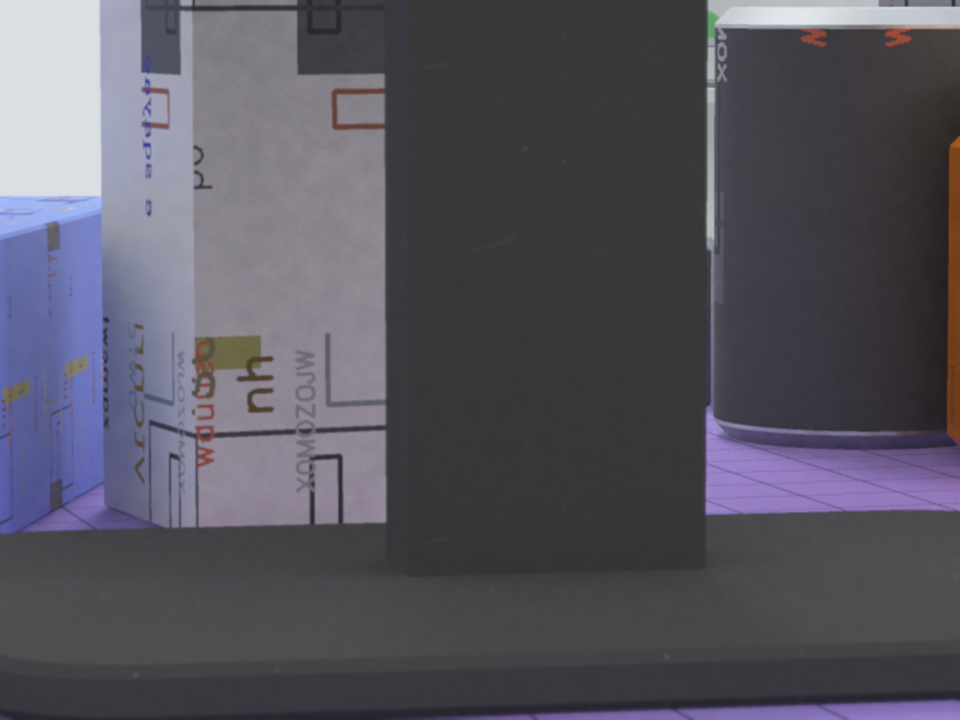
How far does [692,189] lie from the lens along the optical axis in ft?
2.505

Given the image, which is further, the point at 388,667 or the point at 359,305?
the point at 359,305

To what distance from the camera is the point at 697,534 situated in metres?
0.769

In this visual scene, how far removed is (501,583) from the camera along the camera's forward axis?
0.752 m

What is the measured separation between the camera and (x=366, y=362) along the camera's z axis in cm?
89.4

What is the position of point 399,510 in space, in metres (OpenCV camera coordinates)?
(-0.015, 0.027, 0.768)

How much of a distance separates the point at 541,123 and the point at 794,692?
0.129 meters

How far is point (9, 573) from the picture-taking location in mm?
766

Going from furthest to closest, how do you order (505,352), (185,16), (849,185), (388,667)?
(849,185), (185,16), (505,352), (388,667)

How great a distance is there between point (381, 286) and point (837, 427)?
195 mm

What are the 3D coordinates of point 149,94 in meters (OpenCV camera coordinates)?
(-0.070, -0.057, 0.901)

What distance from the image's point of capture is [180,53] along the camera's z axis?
2.890 ft

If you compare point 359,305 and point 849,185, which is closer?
point 359,305

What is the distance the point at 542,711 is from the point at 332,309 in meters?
0.229

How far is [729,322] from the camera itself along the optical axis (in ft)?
3.515

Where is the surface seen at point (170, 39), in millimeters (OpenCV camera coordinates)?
(-65, -67, 887)

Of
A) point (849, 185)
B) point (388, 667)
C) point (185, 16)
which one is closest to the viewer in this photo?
point (388, 667)

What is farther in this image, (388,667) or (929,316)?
(929,316)

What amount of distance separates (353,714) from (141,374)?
0.838 ft

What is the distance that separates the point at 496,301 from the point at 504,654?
103 mm

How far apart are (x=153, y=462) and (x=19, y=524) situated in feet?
0.105

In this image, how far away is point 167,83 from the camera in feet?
2.918

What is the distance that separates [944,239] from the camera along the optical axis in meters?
1.052
